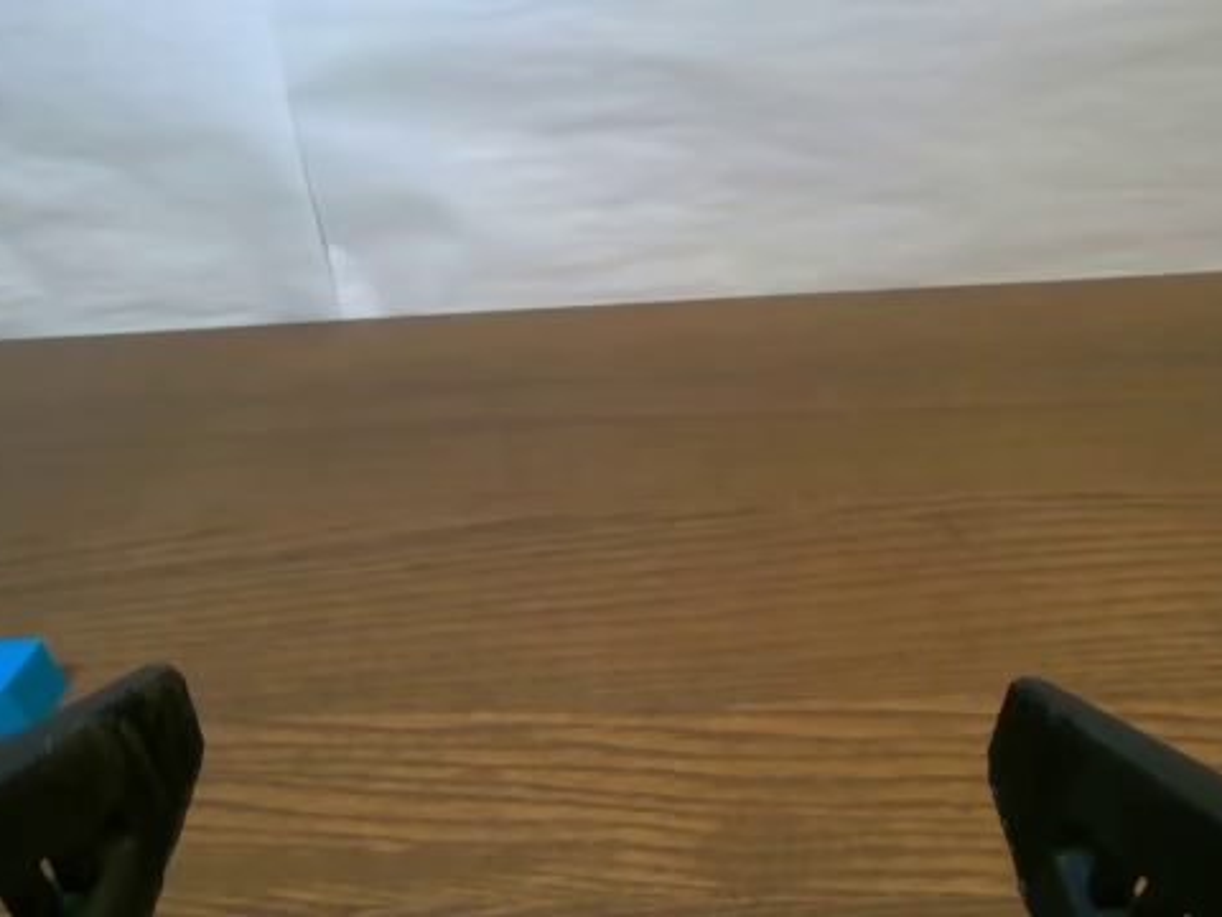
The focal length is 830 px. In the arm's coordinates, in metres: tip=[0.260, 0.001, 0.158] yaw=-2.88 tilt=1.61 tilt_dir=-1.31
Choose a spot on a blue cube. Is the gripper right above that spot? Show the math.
Blue cube: at (1, 689)
Going straight down, the gripper lands: below the image
Offset right in the image ≈ -0.244 m
Offset up in the image ≈ 0.133 m
Image right, in the arm's axes = (cos(yaw), sin(yaw)) = (cos(-2.88), sin(-2.88)) = (-0.966, -0.259)
Image up, in the arm's axes = (-sin(yaw), cos(yaw)) = (0.259, -0.966)
Move = offset right × image right + offset up × image up = -0.244 × (-0.966, -0.259) + 0.133 × (0.259, -0.966) = (0.270, -0.065) m
Goal = tip + move = (0.260, 0.001) + (0.270, -0.065) = (0.530, -0.064) m
Length of the move = √(0.270² + (-0.065)²) = 0.278 m
Lined up (within 0.02 m)? 0.278 ≥ 0.02, so no
